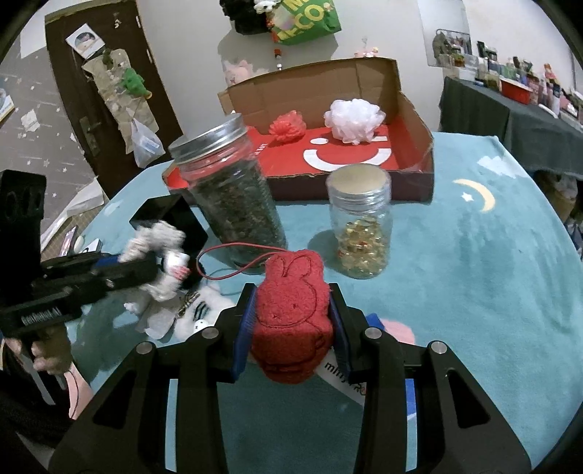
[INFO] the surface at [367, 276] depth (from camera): 164mm
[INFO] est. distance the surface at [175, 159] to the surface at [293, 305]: 117mm
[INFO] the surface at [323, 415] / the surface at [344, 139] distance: 352mm
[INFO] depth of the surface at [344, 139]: 332mm
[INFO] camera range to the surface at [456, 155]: 261mm
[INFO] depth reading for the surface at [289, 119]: 371mm
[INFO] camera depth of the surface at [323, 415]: 100mm
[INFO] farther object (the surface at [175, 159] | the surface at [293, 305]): The surface at [175, 159]
